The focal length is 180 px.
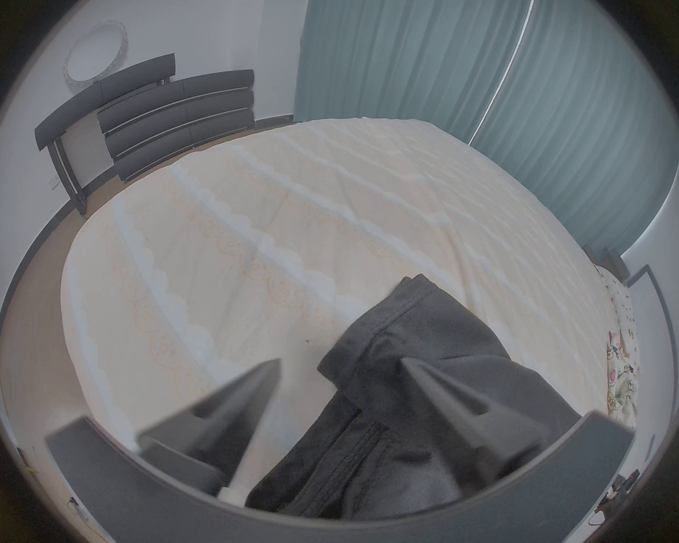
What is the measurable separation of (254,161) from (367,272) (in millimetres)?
188

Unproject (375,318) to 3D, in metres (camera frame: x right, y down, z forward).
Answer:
(0.022, 0.028, 0.105)

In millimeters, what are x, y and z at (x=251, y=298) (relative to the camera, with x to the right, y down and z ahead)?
(-52, 16, 103)

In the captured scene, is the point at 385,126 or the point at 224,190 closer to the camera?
the point at 224,190

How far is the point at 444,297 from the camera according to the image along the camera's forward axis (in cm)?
11.6

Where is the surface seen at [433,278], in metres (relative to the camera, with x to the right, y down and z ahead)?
(0.078, 0.006, 0.141)

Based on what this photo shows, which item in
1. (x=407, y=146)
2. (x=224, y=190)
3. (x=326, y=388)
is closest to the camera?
(x=326, y=388)

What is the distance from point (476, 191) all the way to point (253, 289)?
16.52 inches

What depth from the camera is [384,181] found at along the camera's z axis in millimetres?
221

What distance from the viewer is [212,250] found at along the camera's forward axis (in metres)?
0.12

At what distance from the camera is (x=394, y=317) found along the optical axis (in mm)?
107

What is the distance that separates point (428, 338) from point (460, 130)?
153.7 centimetres

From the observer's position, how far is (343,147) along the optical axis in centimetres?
26.0

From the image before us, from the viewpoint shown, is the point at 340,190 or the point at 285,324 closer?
the point at 285,324

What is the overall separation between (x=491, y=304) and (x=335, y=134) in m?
0.35

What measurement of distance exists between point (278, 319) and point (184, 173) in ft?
0.66

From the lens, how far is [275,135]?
0.23 metres

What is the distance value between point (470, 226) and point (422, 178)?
0.319 ft

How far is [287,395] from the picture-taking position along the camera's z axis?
7.8cm

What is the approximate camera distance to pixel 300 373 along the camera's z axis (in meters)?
0.09

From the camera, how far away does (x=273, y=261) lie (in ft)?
0.40

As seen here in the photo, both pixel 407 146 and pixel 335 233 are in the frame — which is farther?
pixel 407 146

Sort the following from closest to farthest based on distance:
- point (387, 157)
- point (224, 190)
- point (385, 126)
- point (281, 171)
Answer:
1. point (224, 190)
2. point (281, 171)
3. point (387, 157)
4. point (385, 126)
